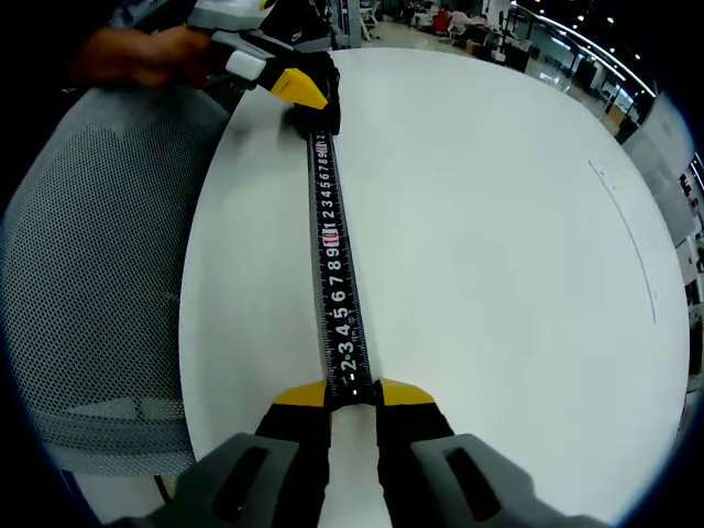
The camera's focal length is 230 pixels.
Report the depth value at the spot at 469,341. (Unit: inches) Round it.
5 inches.
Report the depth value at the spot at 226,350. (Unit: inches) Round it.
5 inches.
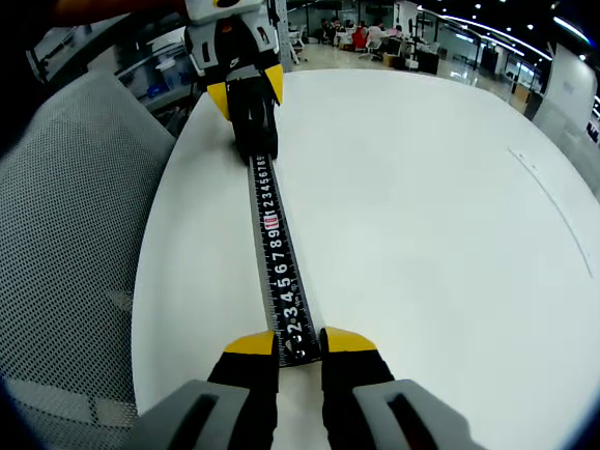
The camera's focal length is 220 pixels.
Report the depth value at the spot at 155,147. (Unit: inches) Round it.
11 inches.
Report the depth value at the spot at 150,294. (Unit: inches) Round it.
6 inches.
